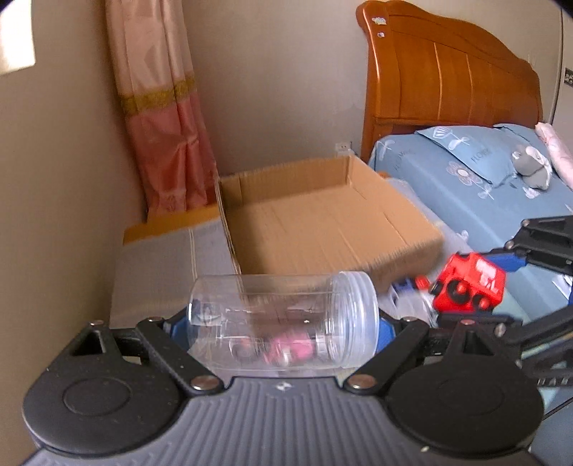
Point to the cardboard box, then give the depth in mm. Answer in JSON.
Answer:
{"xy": [322, 222], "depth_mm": 405}

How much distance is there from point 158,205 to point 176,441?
80.5 cm

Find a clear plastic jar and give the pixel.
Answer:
(283,319)

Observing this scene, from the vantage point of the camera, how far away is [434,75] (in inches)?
34.66

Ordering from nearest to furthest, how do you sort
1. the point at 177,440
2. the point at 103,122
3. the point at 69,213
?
the point at 177,440 < the point at 69,213 < the point at 103,122

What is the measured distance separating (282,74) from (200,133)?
0.437 metres

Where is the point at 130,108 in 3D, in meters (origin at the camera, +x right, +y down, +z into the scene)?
(-0.406, -0.347, 0.555)

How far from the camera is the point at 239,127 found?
1.013 meters

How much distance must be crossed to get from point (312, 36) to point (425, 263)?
3.251 ft

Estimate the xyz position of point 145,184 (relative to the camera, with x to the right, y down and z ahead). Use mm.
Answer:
(-441, -178, 756)

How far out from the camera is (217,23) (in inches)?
28.02

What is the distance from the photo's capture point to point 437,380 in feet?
0.179

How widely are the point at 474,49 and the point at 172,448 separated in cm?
167.2

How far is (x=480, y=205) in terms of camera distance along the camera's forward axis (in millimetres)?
637

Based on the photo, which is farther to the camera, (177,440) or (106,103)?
(106,103)

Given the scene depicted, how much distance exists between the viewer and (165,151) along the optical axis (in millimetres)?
687

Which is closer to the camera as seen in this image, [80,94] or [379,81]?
[80,94]

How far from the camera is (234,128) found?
100.9 cm

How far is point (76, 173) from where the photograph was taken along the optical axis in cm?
35.9
